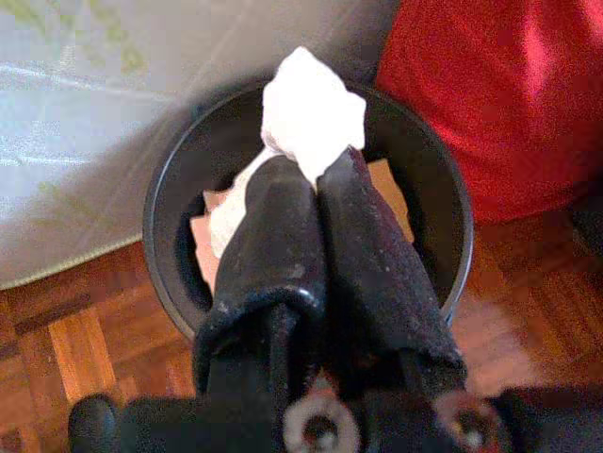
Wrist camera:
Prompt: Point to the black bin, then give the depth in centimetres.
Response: (170, 179), 35 centimetres

